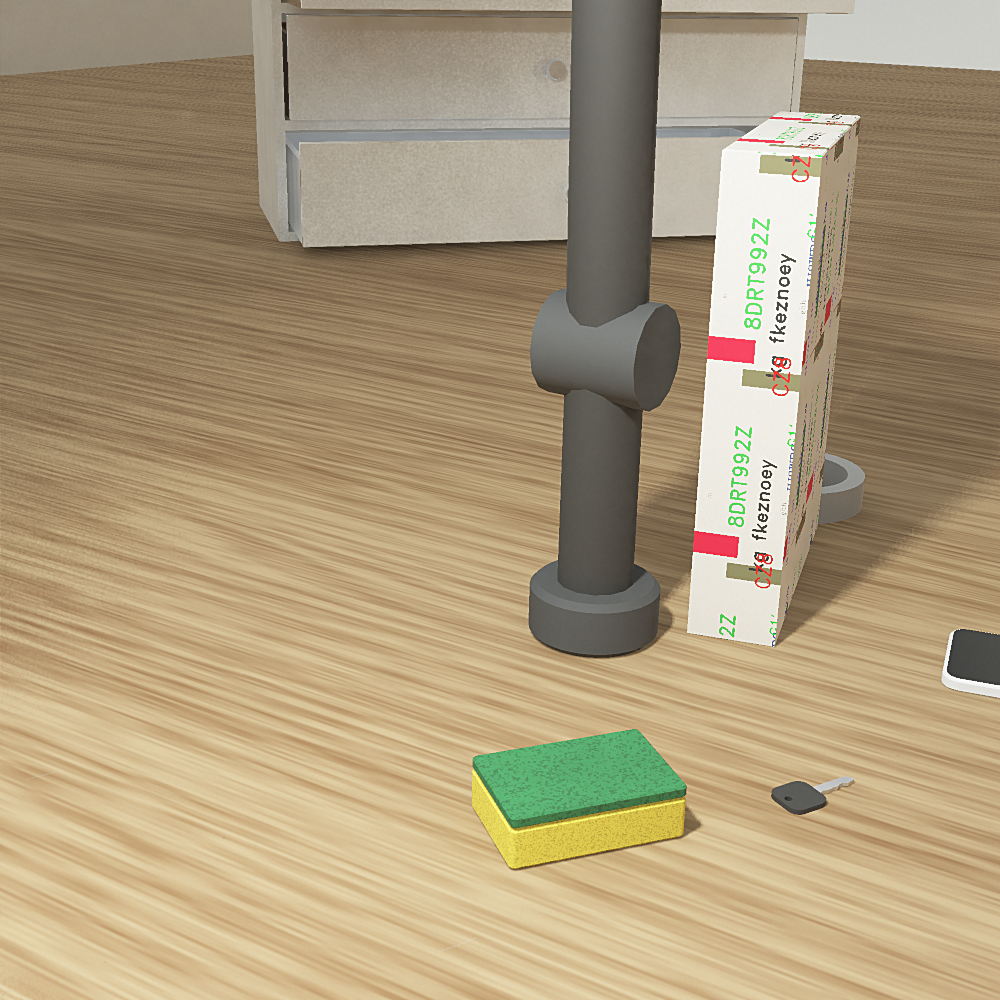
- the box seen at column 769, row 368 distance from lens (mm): 827
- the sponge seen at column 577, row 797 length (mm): 98
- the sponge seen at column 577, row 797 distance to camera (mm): 674
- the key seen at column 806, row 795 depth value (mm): 727
